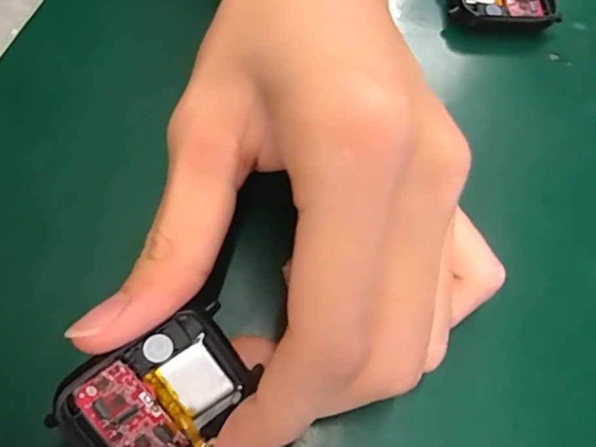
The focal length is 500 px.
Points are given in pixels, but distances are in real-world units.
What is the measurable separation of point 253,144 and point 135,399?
72mm

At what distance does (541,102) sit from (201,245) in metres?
0.160

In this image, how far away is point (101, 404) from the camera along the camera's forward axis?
0.407ft

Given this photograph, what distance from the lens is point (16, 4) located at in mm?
1218

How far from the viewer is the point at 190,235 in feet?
0.406

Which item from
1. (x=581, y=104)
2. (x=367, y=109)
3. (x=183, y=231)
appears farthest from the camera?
(x=581, y=104)

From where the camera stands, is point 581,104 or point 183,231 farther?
point 581,104

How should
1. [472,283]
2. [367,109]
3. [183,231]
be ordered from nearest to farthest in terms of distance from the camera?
1. [367,109]
2. [183,231]
3. [472,283]

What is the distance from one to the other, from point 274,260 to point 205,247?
39 millimetres

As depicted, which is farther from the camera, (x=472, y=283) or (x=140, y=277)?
(x=472, y=283)

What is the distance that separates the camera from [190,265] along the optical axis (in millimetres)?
121

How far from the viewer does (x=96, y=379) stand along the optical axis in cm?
12.3

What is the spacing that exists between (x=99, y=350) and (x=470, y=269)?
10.3cm

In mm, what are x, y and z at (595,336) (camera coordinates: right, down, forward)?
(95, 36, 165)

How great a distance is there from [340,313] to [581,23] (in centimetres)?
20.3

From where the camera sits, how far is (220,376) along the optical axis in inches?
5.18

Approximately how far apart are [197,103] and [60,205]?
0.074 meters

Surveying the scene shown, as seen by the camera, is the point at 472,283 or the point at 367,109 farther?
the point at 472,283

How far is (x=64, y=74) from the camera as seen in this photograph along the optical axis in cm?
19.9

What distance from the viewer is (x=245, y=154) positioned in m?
0.131

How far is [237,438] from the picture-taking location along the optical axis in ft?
0.395

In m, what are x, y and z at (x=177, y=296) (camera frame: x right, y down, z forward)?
(-0.029, 0.017, 0.120)

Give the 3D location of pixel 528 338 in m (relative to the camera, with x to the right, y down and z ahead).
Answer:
(0.073, 0.036, 0.162)
